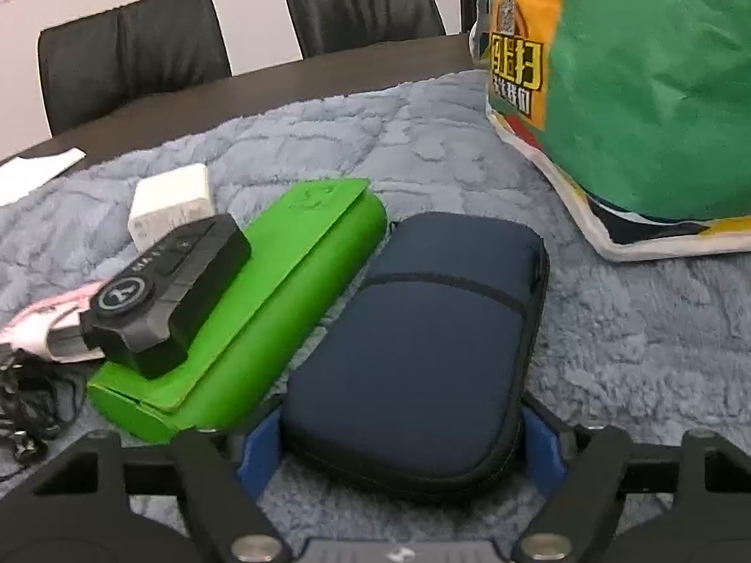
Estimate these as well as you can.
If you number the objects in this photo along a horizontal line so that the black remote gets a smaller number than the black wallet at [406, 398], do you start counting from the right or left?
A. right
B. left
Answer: B
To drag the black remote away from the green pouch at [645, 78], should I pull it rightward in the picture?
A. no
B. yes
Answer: A
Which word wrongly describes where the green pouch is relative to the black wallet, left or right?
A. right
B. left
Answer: B
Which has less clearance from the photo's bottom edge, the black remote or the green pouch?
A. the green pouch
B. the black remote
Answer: B
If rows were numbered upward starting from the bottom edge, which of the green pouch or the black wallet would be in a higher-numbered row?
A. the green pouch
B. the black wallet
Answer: A
